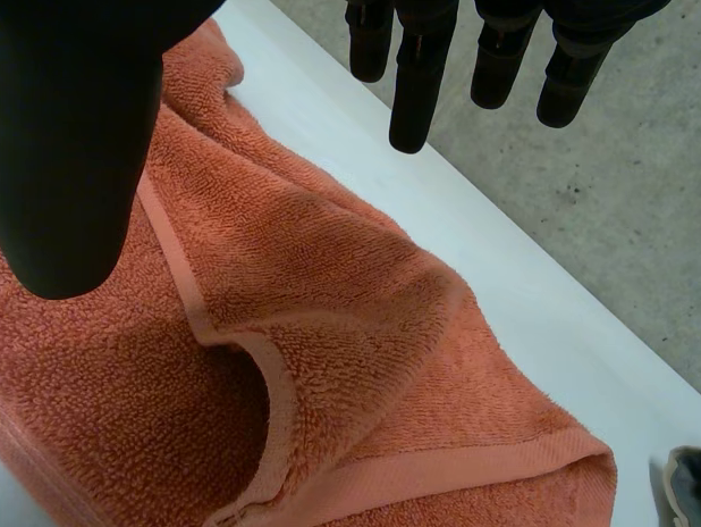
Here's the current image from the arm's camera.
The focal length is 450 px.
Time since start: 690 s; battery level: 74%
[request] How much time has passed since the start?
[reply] 690 seconds have passed since the start.
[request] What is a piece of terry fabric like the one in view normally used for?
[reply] Drying or wiping things
[request] Is the cloth near (331, 332) more than 9.8 centimetres from where the picture was taken? Reply YES or NO.
[reply] YES
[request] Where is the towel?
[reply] The towel is lying on the white table.
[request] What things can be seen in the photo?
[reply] Robot fingers, an orange towel, a white table, a grey floor and part of an object at the edge
